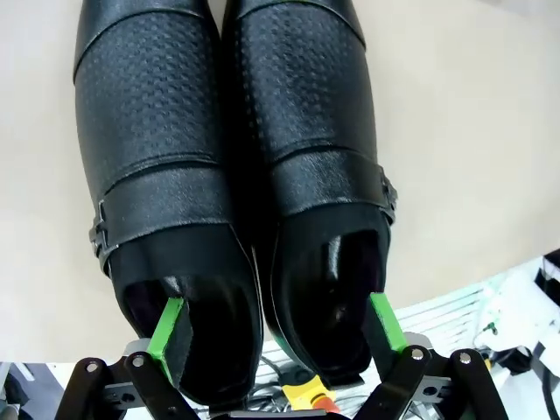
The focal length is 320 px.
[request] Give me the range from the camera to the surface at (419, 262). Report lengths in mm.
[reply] approximately 282 mm
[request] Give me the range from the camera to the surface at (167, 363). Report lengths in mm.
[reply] approximately 101 mm
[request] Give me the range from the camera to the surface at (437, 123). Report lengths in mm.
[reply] approximately 228 mm
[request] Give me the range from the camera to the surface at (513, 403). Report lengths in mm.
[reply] approximately 1872 mm
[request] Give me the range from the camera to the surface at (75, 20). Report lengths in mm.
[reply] approximately 137 mm
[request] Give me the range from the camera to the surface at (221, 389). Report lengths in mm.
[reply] approximately 152 mm
